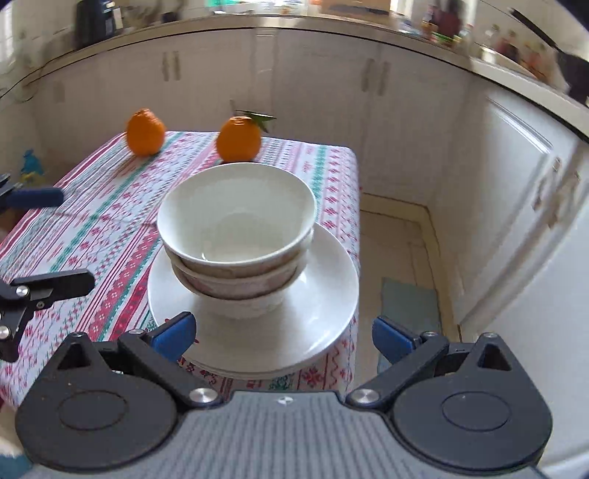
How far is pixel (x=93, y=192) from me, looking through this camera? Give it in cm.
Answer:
38.0
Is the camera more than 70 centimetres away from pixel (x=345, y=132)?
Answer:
Yes.
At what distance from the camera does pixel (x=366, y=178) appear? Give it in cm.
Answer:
116.1
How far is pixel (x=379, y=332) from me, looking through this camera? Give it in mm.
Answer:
120
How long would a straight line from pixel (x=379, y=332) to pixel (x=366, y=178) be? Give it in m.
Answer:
1.150
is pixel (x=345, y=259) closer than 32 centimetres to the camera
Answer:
Yes.
